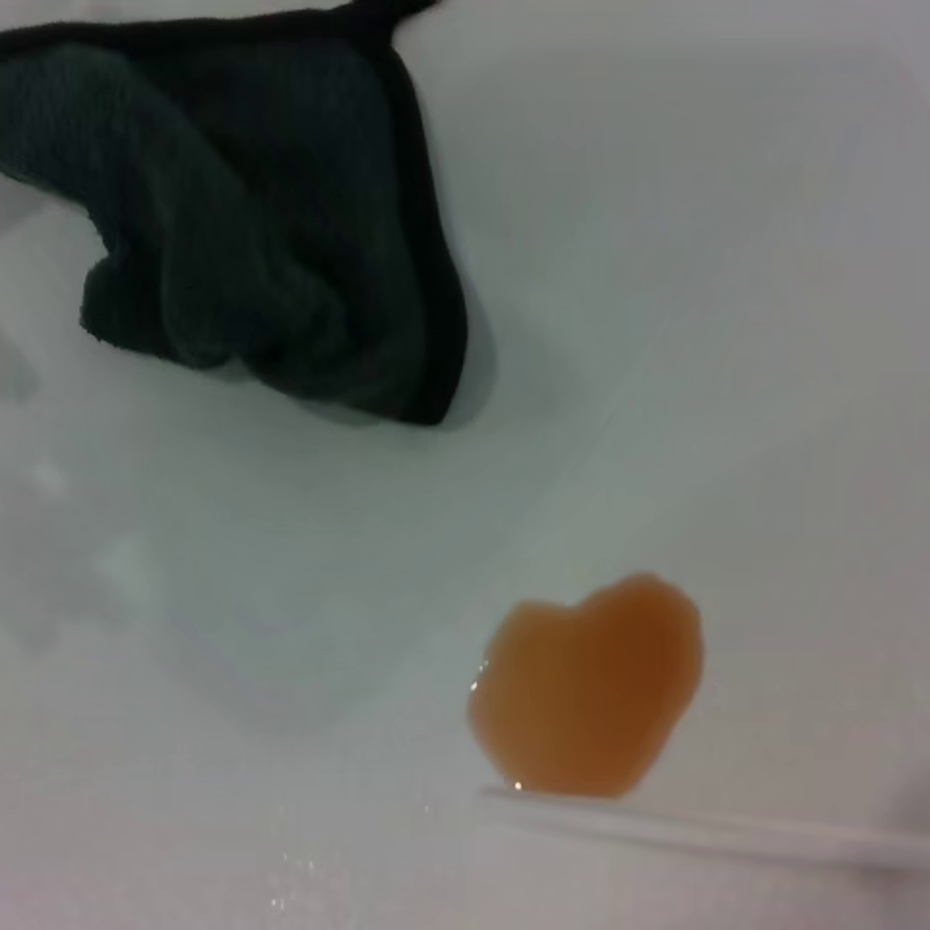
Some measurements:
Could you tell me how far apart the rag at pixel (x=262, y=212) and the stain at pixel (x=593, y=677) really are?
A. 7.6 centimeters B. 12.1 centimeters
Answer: B
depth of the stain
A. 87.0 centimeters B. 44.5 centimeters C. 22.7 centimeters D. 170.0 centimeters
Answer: C
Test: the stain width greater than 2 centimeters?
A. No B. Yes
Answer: B
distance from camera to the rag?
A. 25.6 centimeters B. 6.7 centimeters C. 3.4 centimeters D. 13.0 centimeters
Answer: A
